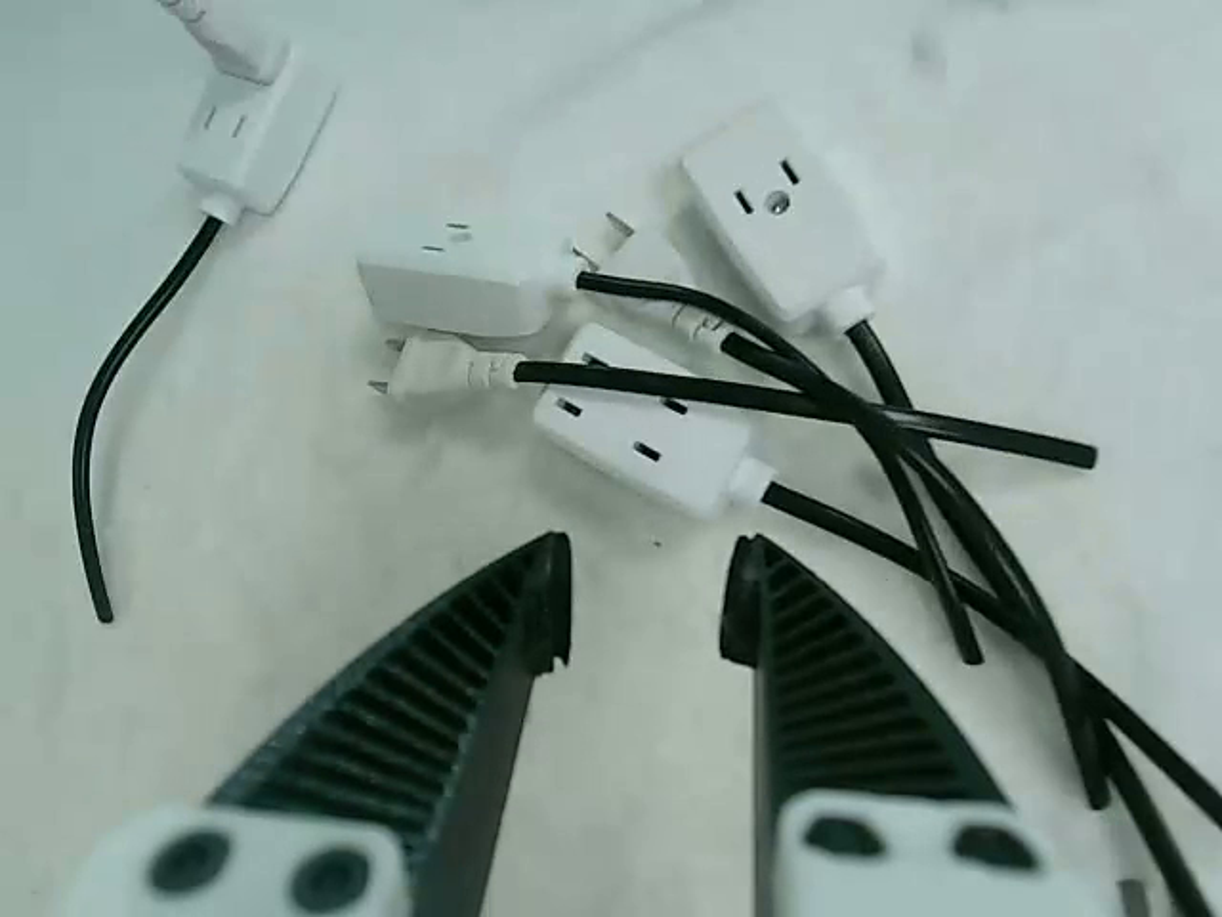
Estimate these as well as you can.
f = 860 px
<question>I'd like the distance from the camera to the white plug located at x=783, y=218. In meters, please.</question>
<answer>Somewhere near 0.188 m.</answer>
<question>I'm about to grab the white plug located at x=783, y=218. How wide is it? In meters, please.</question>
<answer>The white plug located at x=783, y=218: about 0.027 m.</answer>
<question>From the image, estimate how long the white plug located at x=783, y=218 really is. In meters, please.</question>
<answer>0.054 m, roughly.</answer>
